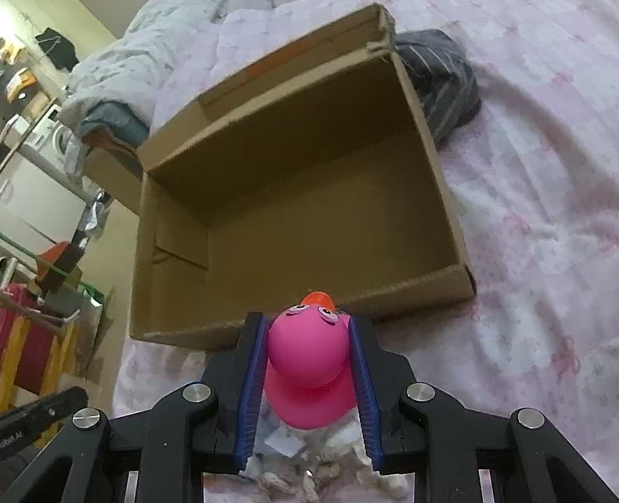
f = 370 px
**How long would a straight line from the grey striped cloth near (442, 87) to the pink rubber duck near (308, 366) be?**
0.304 meters.

**How long would a straight line from point (439, 358) to point (535, 241) be?**
0.120 meters.

**How long would a straight line from point (406, 502) to point (197, 148) be?**
0.346 meters.

**How long would a straight line from point (433, 53) to point (52, 31) be?**
3.601 meters.

**What's the z-distance of the pink rubber duck near (308, 366) from the camera?**
0.114 meters.

**Figure out whether point (439, 358) or point (526, 140) is nearer the camera.**
Point (439, 358).

**From the camera's viewpoint, is point (535, 241) closer in than the grey striped cloth near (442, 87)?**
Yep.

**What's the depth of point (52, 31) in this frame?**
2.249 meters.

